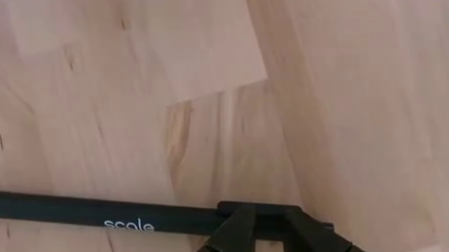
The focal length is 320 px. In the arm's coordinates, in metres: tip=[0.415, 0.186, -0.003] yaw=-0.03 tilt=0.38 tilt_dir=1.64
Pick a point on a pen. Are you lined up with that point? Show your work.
Pen: at (80, 212)
Spot straight below the gripper: (270, 217)
Error right in the image ≈ -0.063 m
Error up in the image ≈ 0.002 m
Image right, in the arm's axes = (cos(yaw), sin(yaw)) = (cos(-0.03), sin(-0.03)) = (1.000, -0.030)
Image up, in the arm's axes = (-sin(yaw), cos(yaw)) = (0.030, 1.000)
Move = error right · image right + error up · image up = -0.063 · (1.000, -0.030) + 0.002 · (0.030, 1.000) = (-0.063, 0.004) m
New position = tip + move = (0.415, 0.186) + (-0.063, 0.004) = (0.352, 0.190) m
Distance to move = √((-0.063)² + 0.004²) = 0.063 m
Lined up (within 0.02 m)? 0.063 ≥ 0.02, so no
